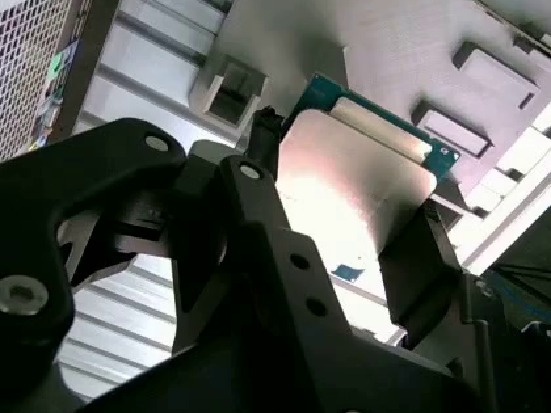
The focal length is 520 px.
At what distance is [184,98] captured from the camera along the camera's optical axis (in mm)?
371

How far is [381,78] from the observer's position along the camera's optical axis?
0.347 m

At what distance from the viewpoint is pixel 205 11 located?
33.7 centimetres

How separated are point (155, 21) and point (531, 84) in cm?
24.8

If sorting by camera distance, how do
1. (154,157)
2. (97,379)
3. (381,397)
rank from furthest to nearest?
(97,379)
(154,157)
(381,397)

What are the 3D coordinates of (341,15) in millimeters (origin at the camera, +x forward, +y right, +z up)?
(328, 42, 121)

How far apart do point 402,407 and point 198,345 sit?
0.031 metres

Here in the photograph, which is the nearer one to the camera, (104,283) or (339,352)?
(339,352)

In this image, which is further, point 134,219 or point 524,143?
point 524,143

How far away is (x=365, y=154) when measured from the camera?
0.150 meters

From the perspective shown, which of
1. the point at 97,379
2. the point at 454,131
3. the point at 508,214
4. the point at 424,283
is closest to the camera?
the point at 424,283

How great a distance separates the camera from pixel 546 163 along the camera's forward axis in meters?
0.382

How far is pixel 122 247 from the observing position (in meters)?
0.110

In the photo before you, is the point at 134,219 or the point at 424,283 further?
the point at 424,283

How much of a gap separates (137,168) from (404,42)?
10.88 inches

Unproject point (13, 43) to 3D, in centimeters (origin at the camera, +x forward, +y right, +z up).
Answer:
(23.3, -11.6, 7.2)

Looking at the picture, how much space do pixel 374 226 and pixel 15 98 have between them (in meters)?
0.210

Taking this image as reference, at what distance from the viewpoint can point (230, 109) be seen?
1.122ft

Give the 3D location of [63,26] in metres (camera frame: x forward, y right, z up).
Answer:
(0.293, -0.118, 0.100)

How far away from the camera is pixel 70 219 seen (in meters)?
0.086

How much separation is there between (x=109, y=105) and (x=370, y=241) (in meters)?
0.275

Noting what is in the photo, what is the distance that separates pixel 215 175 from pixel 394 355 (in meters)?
0.054

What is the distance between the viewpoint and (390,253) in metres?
0.157
